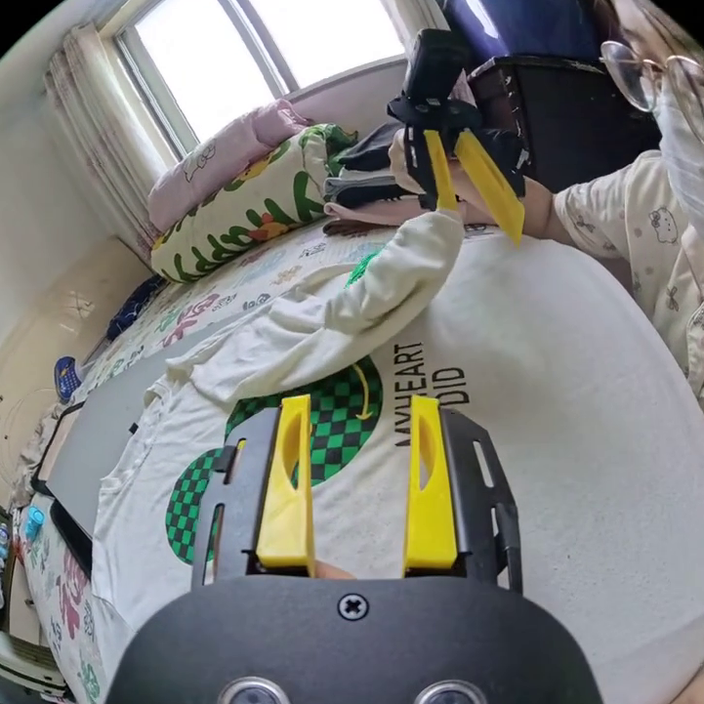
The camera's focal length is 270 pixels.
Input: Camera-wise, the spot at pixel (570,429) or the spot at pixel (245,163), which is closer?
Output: the spot at pixel (570,429)
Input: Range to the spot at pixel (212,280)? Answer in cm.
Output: 171.8 cm or so.
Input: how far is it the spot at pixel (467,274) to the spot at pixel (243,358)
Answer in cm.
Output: My estimate is 59.3 cm.
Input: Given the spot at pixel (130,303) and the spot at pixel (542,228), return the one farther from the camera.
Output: The more distant is the spot at pixel (130,303).
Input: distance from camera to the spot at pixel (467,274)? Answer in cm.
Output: Looks like 60.4 cm.
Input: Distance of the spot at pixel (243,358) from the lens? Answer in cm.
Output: Roughly 69.1 cm from the viewpoint.
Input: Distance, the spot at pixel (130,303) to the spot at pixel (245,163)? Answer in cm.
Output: Somewhere around 230.7 cm.
